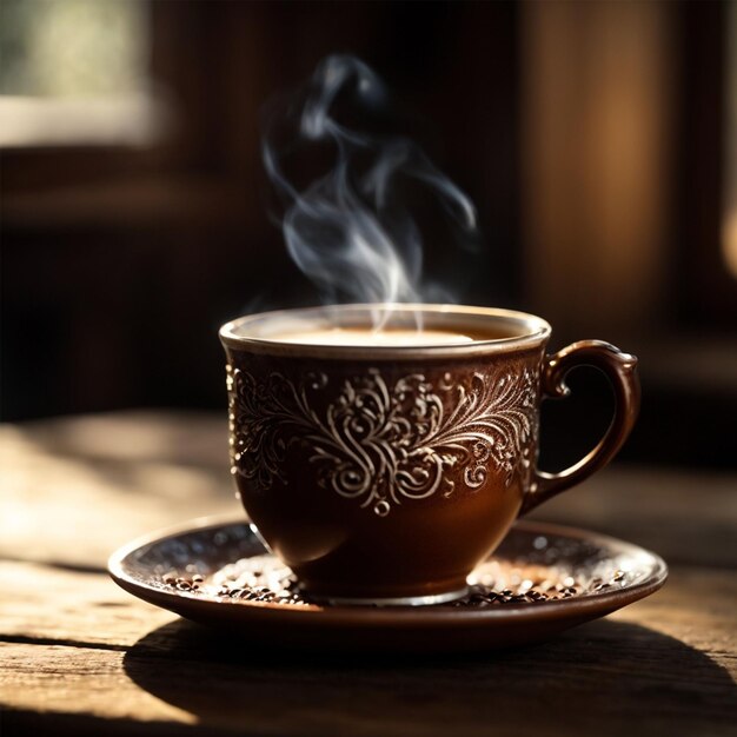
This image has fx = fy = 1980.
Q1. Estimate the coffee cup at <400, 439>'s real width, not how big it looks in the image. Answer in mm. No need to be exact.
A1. 107

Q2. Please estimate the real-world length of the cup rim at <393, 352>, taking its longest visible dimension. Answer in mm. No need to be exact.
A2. 86

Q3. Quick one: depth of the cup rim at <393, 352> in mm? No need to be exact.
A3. 498

